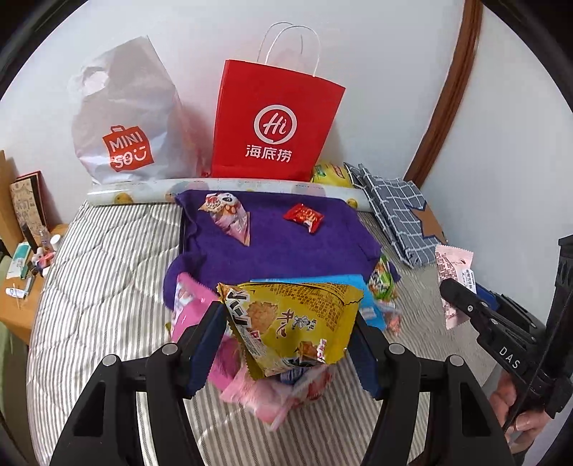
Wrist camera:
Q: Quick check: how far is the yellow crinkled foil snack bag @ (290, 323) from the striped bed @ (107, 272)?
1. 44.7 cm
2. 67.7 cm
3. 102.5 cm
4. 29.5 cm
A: 4
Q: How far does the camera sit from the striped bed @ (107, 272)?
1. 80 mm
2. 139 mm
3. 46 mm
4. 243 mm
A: 4
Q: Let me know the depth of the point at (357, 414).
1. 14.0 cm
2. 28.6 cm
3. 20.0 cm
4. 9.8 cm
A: 3
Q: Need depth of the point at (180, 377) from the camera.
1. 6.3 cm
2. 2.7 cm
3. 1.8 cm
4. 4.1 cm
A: 1
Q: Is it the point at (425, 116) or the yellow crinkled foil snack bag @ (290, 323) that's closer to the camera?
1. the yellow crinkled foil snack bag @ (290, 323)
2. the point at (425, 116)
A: 1
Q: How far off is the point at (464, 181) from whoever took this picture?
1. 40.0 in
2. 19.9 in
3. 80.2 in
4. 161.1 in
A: 2
